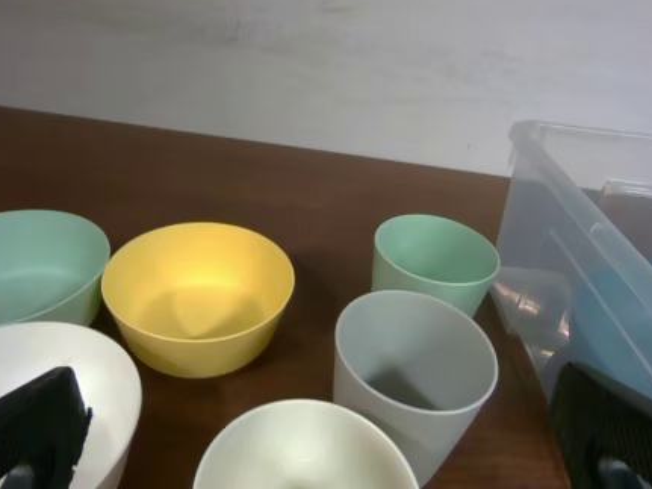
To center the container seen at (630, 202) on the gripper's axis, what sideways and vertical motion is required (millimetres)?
The sideways and vertical offset from the gripper's axis to the container seen at (630, 202) is 246 millimetres to the right and 90 millimetres down.
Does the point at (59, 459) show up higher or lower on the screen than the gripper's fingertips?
The point at (59, 459) is lower in the picture.
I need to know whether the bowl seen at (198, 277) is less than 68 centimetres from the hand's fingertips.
yes
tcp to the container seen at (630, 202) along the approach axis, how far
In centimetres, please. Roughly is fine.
29 centimetres along the approach axis.
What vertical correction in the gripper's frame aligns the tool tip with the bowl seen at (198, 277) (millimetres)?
For the arm to point straight at the bowl seen at (198, 277), its up/down shift in the gripper's own frame is 131 millimetres down.
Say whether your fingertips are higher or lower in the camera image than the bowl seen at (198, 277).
In the camera image, the fingertips appear lower than the bowl seen at (198, 277).
